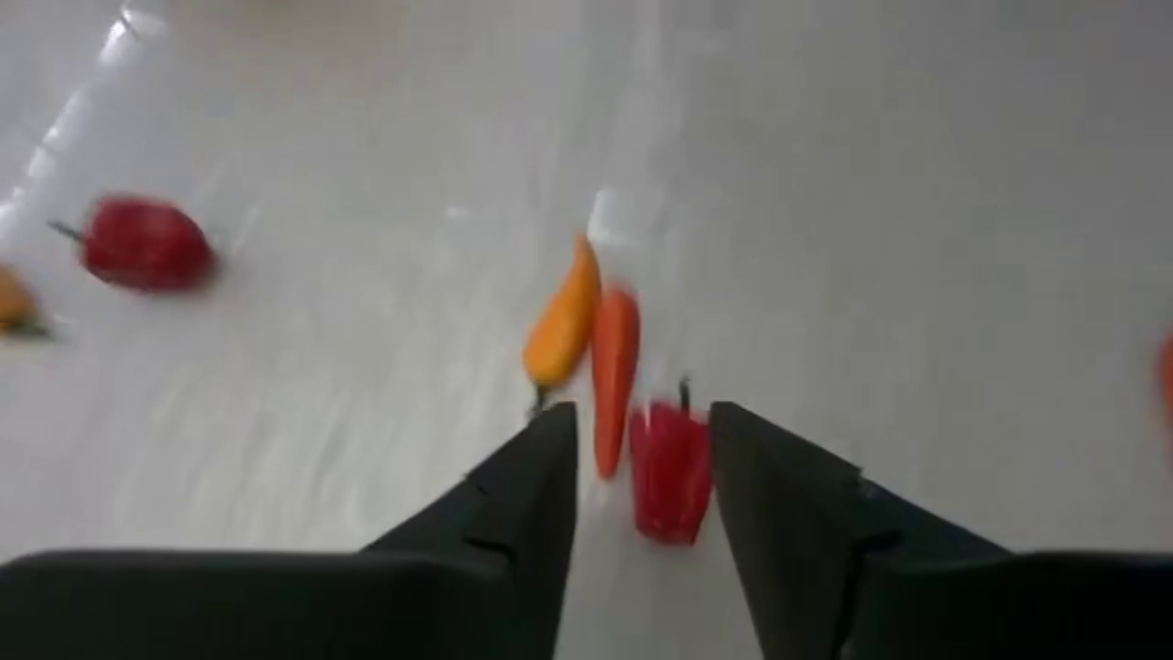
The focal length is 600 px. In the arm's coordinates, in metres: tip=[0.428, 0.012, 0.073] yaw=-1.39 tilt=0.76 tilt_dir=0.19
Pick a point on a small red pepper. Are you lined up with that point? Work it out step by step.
Small red pepper: at (669, 470)
Where the gripper would land if it went straight down: (630, 489)
Offset right in the picture ≈ 0.011 m
Offset up in the picture ≈ 0.003 m
Picture right, in the arm's axes = (cos(yaw), sin(yaw)) = (cos(-1.39), sin(-1.39)) = (0.180, -0.984)
Picture up, in the arm's axes = (-sin(yaw), cos(yaw)) = (0.984, 0.180)
Move = offset right · picture right + offset up · picture up = 0.011 · (0.180, -0.984) + 0.003 · (0.984, 0.180) = (0.005, -0.010) m
New position = tip + move = (0.428, 0.012) + (0.005, -0.010) = (0.433, 0.002) m
Length of the move = √(0.005² + (-0.010)²) = 0.011 m
Lined up (within 0.02 m)? 0.011 < 0.02, so yes
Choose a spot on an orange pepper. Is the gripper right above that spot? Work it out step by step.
Orange pepper: at (614, 373)
Where the gripper would land if it went straight down: (630, 489)
Offset right in the picture ≈ -0.004 m
Offset up in the picture ≈ 0.034 m
Picture right, in the arm's axes = (cos(yaw), sin(yaw)) = (cos(-1.39), sin(-1.39)) = (0.180, -0.984)
Picture up, in the arm's axes = (-sin(yaw), cos(yaw)) = (0.984, 0.180)
Move = offset right · picture right + offset up · picture up = -0.004 · (0.180, -0.984) + 0.034 · (0.984, 0.180) = (0.033, 0.010) m
New position = tip + move = (0.428, 0.012) + (0.033, 0.010) = (0.461, 0.022) m
Length of the move = √(0.033² + 0.010²) = 0.034 m
Lined up (within 0.02 m)? 0.034 ≥ 0.02, so no
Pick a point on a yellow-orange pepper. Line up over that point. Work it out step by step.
Yellow-orange pepper: at (563, 321)
Where the gripper would land if it went straight down: (630, 489)
Offset right in the picture ≈ -0.019 m
Offset up in the picture ≈ 0.050 m
Picture right, in the arm's axes = (cos(yaw), sin(yaw)) = (cos(-1.39), sin(-1.39)) = (0.180, -0.984)
Picture up, in the arm's axes = (-sin(yaw), cos(yaw)) = (0.984, 0.180)
Move = offset right · picture right + offset up · picture up = -0.019 · (0.180, -0.984) + 0.050 · (0.984, 0.180) = (0.046, 0.028) m
New position = tip + move = (0.428, 0.012) + (0.046, 0.028) = (0.474, 0.040) m
Length of the move = √(0.046² + 0.028²) = 0.054 m
Lined up before moving (within 0.02 m)? 0.054 ≥ 0.02, so no
